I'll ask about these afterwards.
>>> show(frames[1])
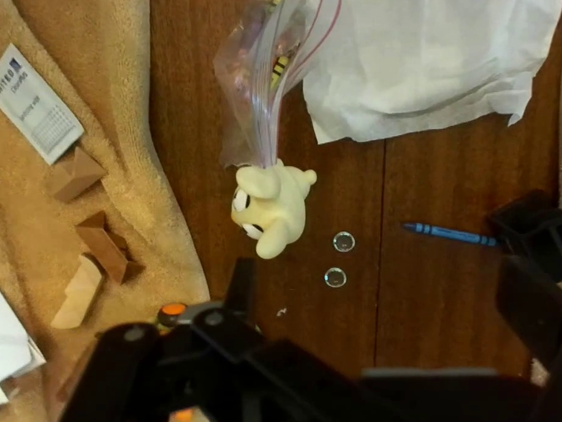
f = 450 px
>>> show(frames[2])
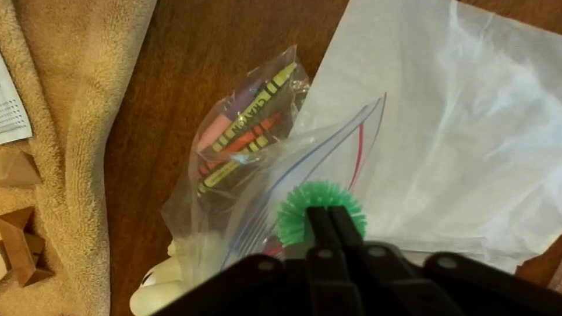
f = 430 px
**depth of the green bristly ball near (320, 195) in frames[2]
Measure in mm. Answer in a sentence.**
It's about 174mm away.

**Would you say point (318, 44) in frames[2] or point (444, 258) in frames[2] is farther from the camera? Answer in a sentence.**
That's point (318, 44) in frames[2].

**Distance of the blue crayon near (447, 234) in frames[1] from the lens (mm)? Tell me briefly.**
Roughly 388mm from the viewpoint.

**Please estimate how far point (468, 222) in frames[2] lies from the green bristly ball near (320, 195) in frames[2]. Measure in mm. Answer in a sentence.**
The distance is about 162mm.

